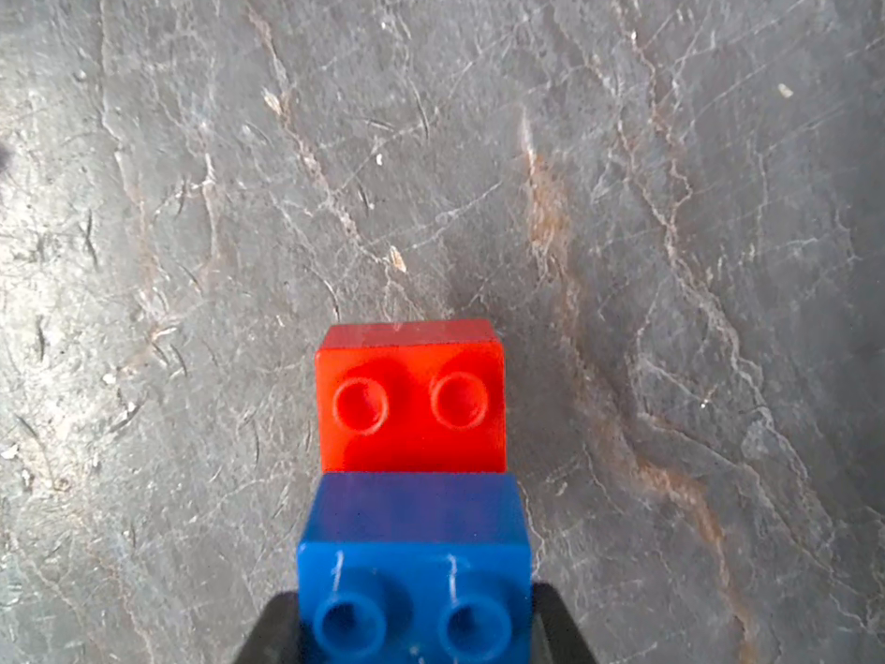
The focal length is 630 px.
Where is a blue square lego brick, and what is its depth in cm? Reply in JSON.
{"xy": [412, 553], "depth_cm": 8.3}
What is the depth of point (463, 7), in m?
0.151
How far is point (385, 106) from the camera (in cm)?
15.4
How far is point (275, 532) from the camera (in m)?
0.170
